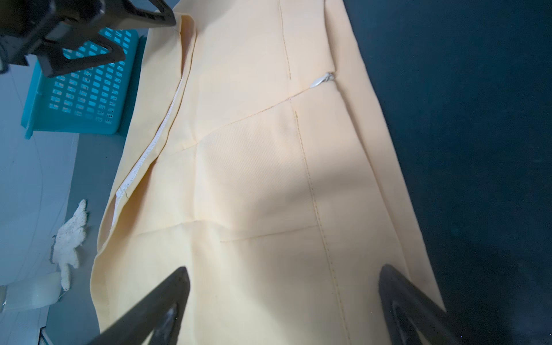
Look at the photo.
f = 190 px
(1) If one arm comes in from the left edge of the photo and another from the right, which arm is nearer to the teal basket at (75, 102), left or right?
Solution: Left
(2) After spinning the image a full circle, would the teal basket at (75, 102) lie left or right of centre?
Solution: Left
